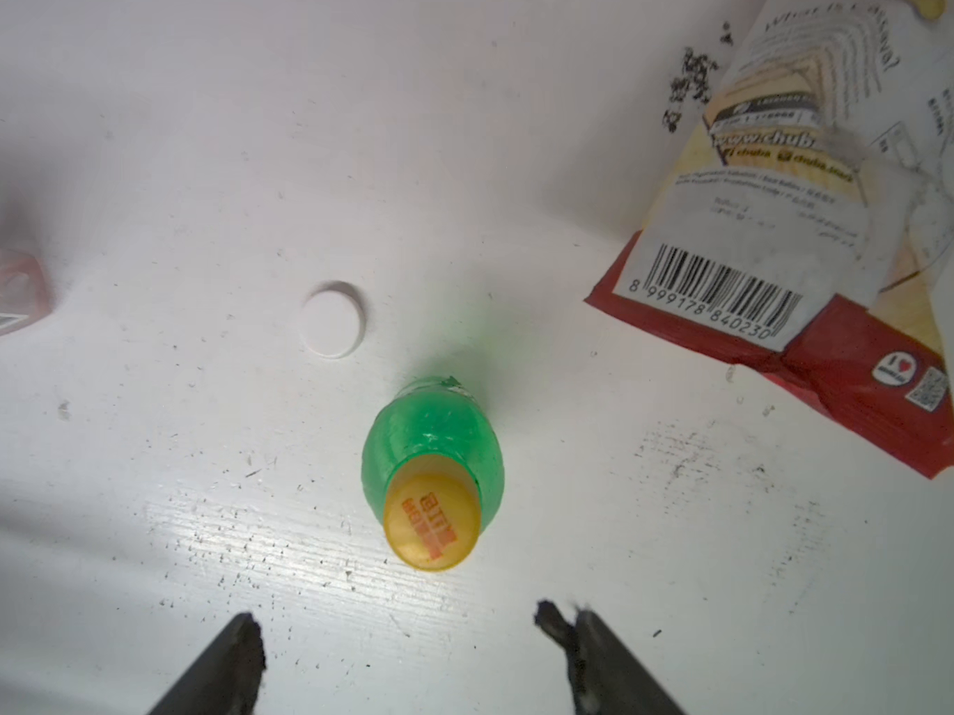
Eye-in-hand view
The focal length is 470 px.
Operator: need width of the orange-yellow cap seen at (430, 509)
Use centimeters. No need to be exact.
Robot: Close to 3 cm.
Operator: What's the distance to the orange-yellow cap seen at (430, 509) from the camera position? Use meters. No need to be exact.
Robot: The depth is 0.14 m.
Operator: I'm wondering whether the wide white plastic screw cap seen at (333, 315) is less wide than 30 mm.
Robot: No
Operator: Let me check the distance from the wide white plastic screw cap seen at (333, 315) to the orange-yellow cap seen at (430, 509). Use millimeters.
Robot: approx 176 mm
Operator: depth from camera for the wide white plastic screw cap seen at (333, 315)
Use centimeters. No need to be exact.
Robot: The depth is 29 cm.
